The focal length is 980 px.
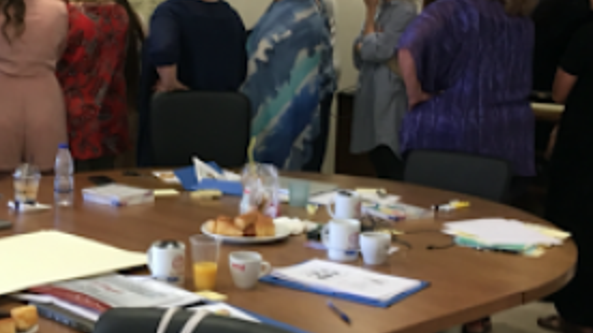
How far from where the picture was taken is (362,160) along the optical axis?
22.0 feet

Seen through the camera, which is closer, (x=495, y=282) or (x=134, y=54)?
(x=495, y=282)

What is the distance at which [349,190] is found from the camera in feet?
11.3

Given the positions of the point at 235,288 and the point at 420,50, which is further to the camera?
the point at 420,50

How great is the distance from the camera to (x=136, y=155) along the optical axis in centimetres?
502

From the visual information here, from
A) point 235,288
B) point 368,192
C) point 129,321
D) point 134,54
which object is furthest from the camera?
point 134,54

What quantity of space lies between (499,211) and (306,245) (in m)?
0.81

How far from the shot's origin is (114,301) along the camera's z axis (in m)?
2.03

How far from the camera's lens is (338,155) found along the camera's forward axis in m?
6.78

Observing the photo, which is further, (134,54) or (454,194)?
(134,54)

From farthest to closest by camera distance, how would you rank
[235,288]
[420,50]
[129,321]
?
[420,50] → [235,288] → [129,321]

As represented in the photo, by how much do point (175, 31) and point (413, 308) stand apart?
2.54m

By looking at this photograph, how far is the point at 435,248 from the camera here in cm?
275

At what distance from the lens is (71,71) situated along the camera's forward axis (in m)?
4.47

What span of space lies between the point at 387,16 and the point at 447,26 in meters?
1.52

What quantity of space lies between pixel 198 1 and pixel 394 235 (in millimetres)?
2029

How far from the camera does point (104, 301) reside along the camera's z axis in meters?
2.02

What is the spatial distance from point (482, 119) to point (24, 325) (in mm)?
2677

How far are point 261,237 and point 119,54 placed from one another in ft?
7.33

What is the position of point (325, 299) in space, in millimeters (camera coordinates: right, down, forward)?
(65, 301, 2223)

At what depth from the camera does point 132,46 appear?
4.94 meters

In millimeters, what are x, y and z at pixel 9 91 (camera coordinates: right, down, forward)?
(-1234, -330, 4134)

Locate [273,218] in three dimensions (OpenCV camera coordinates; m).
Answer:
(-0.07, 0.16, 2.99)
